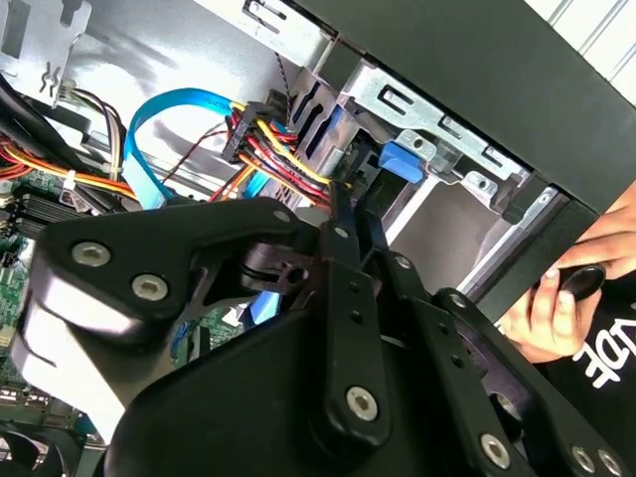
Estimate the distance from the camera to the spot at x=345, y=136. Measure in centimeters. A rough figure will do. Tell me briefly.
Close to 16 centimeters.

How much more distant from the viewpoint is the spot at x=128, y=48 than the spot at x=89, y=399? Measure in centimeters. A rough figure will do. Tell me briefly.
By about 18 centimeters.

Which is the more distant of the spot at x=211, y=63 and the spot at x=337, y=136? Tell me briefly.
The spot at x=211, y=63 is the more distant one.

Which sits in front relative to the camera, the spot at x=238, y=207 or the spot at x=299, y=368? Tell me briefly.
Pretty sure it's the spot at x=299, y=368.

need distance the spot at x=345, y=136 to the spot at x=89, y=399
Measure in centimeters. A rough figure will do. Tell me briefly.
About 13 centimeters, straight-line.

